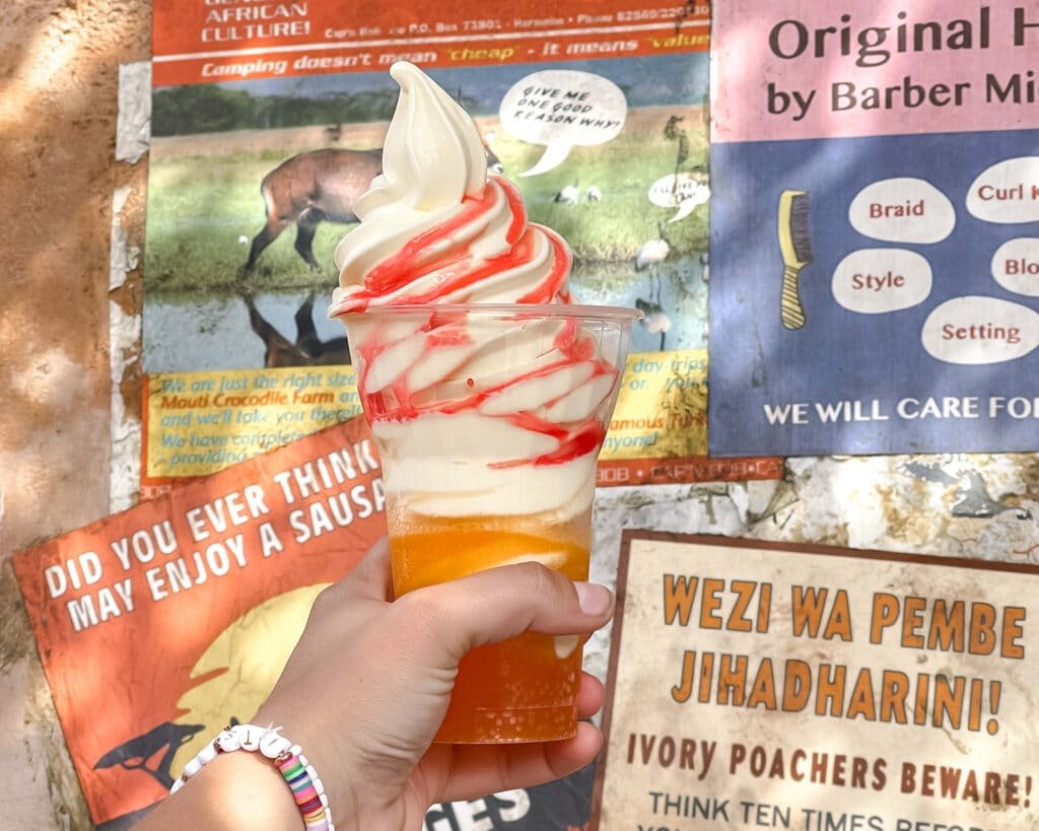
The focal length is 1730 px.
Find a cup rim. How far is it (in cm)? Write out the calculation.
Position in the image: (504, 309)
Edge pixels: (336, 316), (643, 314)
Size in the image = sqrt((643 - 336)^2 + (316 - 314)^2) = 307 px
True size ≈ 9.3 cm
Depth = focal length * true size / size in the image = 1730 * 9.3 / 307 = 52.4 cm
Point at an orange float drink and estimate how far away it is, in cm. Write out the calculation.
Position in the image: (475, 396)
Edge pixels: (423, 74), (532, 739)
Size in the image = sqrt((532 - 423)^2 + (739 - 74)^2) = 674 px
True size ≈ 21.0 cm
Depth = focal length * true size / size in the image = 1730 * 21.0 / 674 = 53.9 cm
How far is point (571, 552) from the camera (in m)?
0.55
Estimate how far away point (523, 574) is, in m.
0.52
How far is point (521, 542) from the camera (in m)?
0.54
